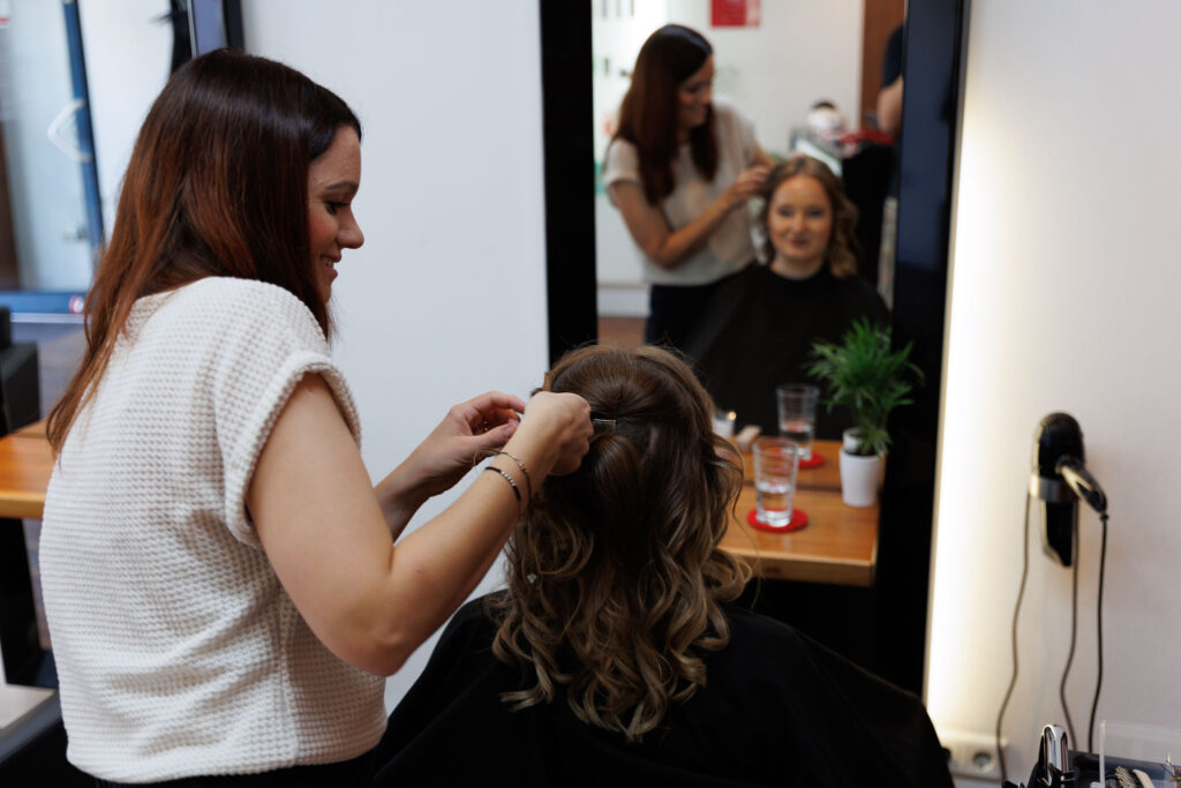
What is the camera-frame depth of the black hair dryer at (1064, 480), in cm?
178.5
